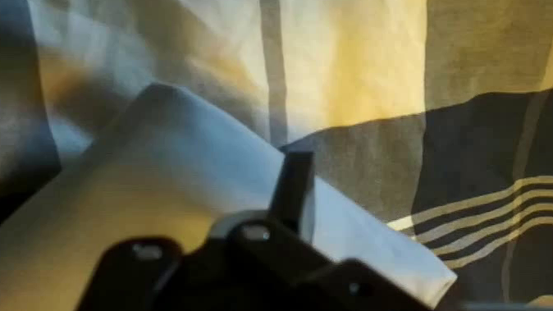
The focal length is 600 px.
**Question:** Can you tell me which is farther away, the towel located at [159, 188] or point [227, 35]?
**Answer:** point [227, 35]

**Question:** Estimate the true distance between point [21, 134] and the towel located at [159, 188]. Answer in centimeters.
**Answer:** 5.3 centimeters

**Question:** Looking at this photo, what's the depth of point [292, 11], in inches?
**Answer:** 8.9 inches

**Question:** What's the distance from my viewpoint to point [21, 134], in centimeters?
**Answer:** 19.6 centimeters

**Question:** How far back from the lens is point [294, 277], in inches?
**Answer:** 3.9 inches

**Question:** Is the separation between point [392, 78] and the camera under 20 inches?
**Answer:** yes

